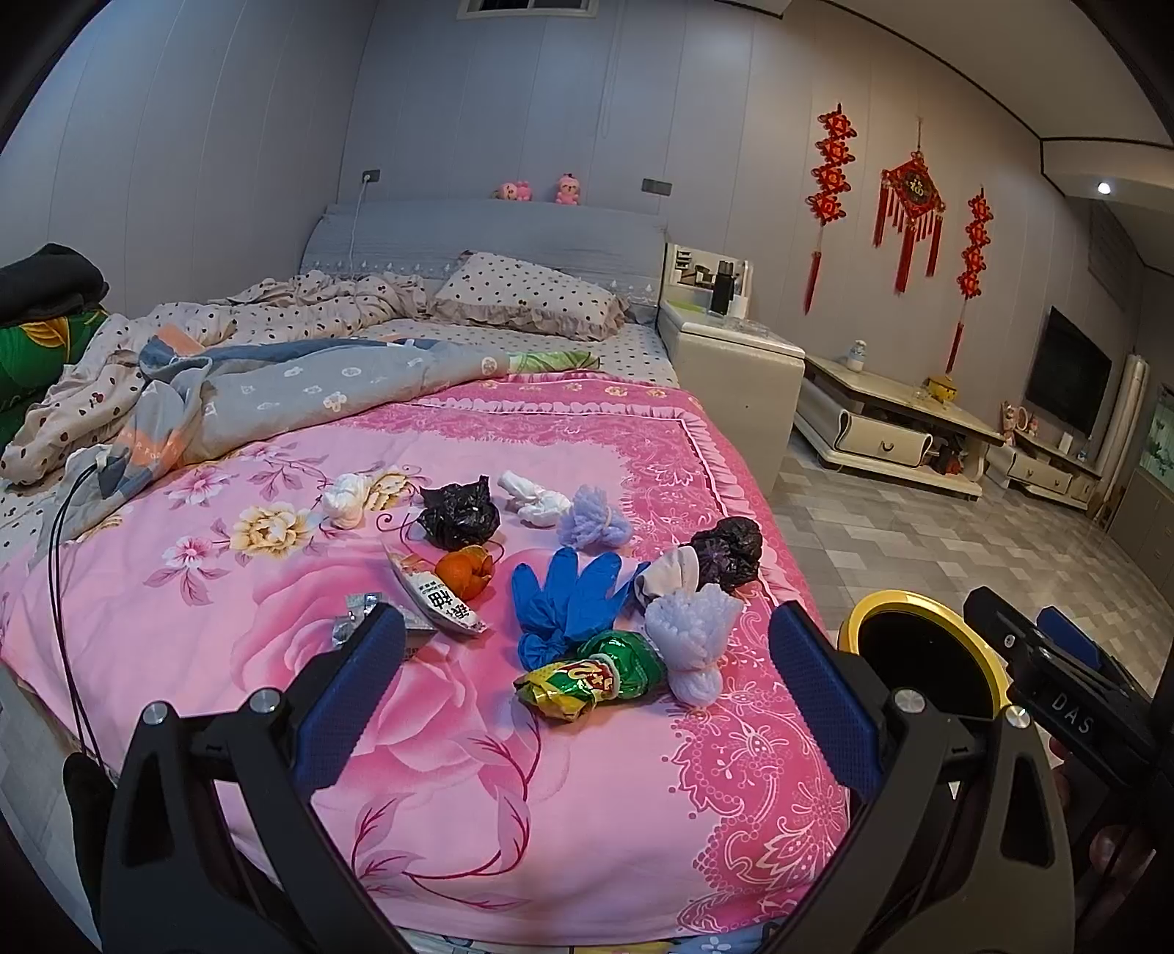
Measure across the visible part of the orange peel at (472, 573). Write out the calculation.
Real size ≈ 4.1 cm
Edges: (451, 552), (486, 587)
Size in the image = √((486 − 451)² + (587 − 552)²) = 49 px
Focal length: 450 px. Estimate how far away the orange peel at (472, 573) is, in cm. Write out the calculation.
Depth = focal length × real size ÷ size in the image = 450 × 4.1 ÷ 49 = 37.7 cm
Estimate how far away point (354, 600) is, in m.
0.28
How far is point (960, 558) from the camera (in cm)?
146.0
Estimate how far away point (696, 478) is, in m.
0.60
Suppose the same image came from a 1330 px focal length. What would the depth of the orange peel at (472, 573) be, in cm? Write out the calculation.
Depth = focal length × real size ÷ size in the image = 1330 × 4.1 ÷ 49 = 111.3 cm
